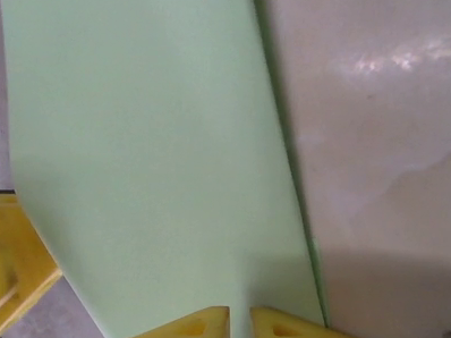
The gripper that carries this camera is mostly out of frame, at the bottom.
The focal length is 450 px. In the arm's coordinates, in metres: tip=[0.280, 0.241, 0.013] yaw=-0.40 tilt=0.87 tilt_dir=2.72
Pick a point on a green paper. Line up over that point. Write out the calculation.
Green paper: at (152, 169)
Going straight down, the gripper lands at: (247, 325)
Offset right in the image ~ -0.032 m
Offset up in the image ~ 0.026 m
Image right, in the arm's axes = (cos(yaw), sin(yaw)) = (cos(-0.40), sin(-0.40)) = (0.921, -0.389)
Image up, in the arm's axes = (-sin(yaw), cos(yaw)) = (0.389, 0.921)
Move = offset right * image right + offset up * image up = -0.032 * (0.921, -0.389) + 0.026 * (0.389, 0.921) = (-0.019, 0.036) m
Goal = tip + move = (0.280, 0.241) + (-0.019, 0.036) = (0.261, 0.277) m
Length of the move = sqrt((-0.019)**2 + 0.036**2) = 0.041 m
Lined up before the move (within 0.02 m)? 0.041 >= 0.02, so no
